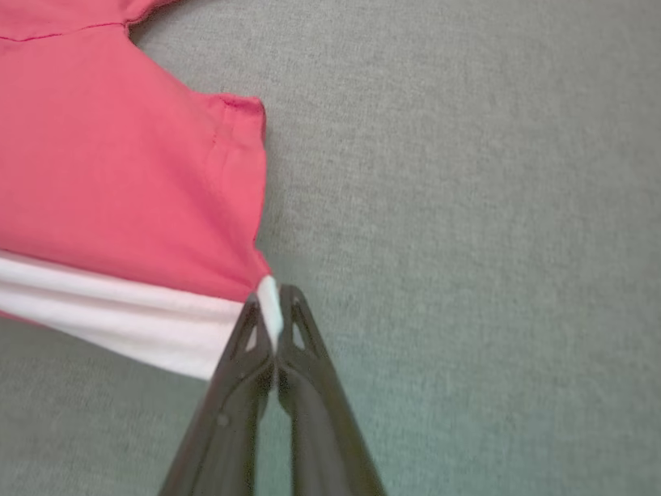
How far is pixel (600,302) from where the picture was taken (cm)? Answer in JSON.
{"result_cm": 18.0}
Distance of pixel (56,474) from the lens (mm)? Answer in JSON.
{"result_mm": 135}
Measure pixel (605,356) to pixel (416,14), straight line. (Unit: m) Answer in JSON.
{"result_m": 0.203}
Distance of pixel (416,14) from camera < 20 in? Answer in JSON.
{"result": true}
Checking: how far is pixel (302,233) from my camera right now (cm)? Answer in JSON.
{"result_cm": 17.6}
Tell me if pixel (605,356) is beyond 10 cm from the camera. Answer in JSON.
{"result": true}
